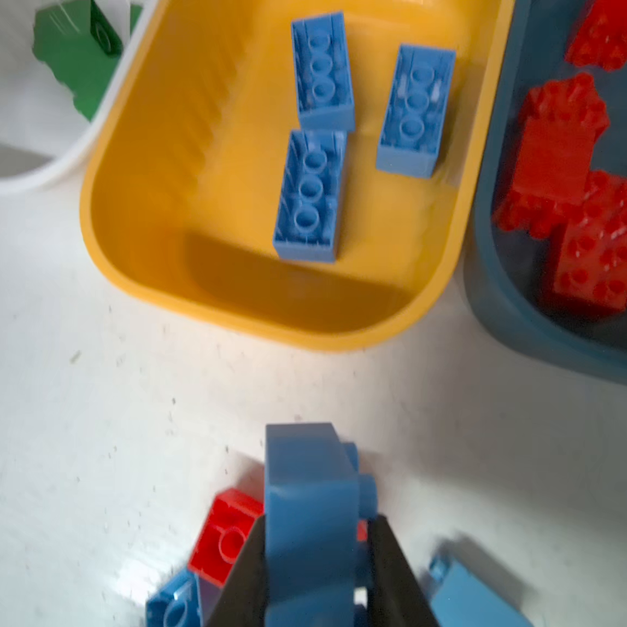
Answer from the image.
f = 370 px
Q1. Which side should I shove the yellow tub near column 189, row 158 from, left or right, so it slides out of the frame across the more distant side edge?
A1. left

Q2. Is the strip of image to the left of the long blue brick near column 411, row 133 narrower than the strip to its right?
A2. no

